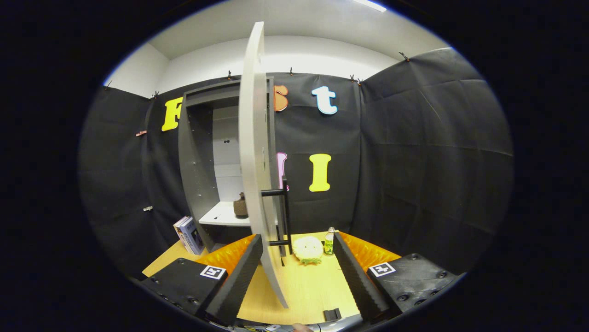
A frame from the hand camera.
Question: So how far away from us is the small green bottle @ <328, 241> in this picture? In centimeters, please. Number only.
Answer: 68.1

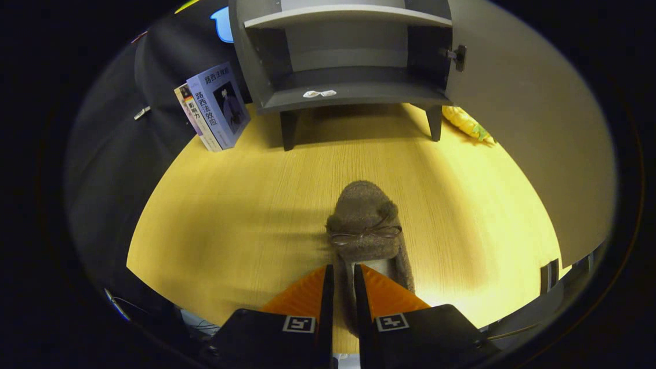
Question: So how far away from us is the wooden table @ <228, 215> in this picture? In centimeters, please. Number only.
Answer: 13.3

